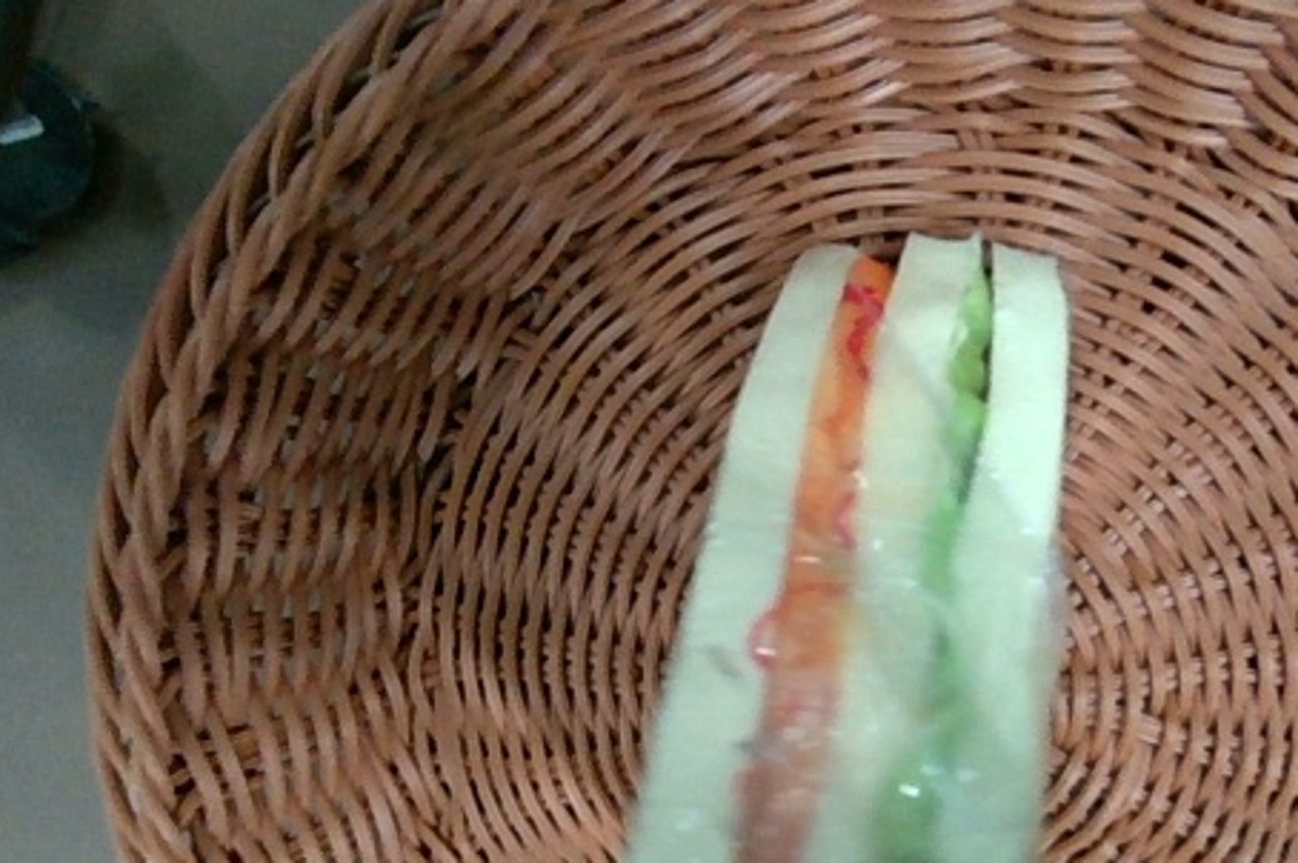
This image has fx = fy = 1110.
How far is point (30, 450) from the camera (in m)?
0.24
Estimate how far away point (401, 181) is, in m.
0.19
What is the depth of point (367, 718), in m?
0.22
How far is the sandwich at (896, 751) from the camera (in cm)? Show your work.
Physical span ≈ 6.1 cm
Opposite edges: (658, 711), (1044, 777)
Span in the image = √((1044 − 658)² + (777 − 711)²) = 392 px
Depth = focal length × physical span / span in the image = 1110 × 6.1 / 392 = 17.3 cm
